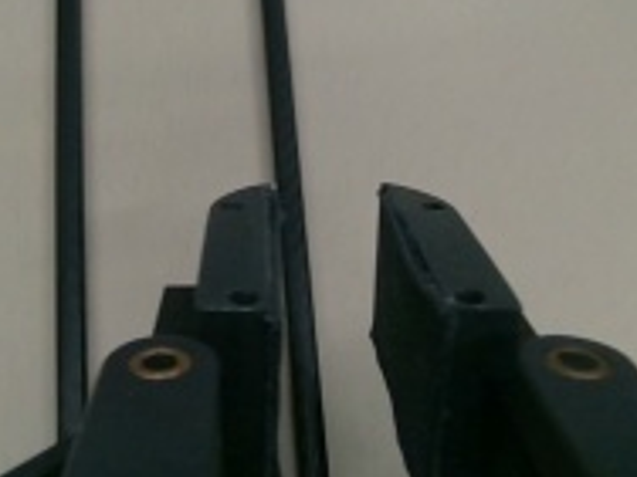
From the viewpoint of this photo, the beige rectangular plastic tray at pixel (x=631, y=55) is 0.176 meters away.
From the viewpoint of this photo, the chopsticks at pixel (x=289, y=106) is 0.153 meters away.
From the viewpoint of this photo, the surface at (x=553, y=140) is 0.159 meters away.
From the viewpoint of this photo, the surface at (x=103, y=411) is 0.061 meters away.
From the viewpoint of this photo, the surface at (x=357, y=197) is 0.141 meters away.
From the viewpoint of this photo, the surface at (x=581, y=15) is 0.180 meters away.
